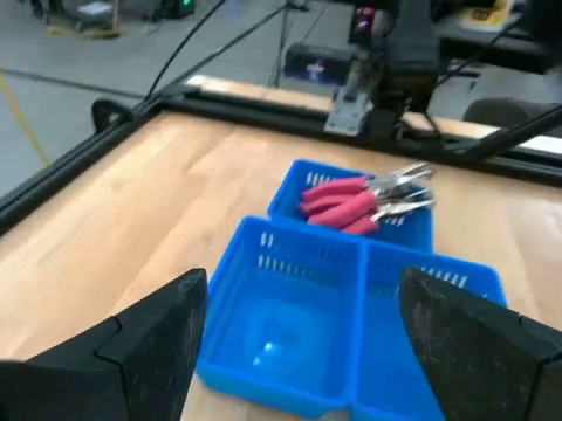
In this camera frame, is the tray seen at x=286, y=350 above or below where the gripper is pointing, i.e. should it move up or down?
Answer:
Down.
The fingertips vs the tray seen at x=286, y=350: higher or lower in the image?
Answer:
Higher.
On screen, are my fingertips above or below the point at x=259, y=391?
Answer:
Above.
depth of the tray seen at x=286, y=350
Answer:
12.1 inches.
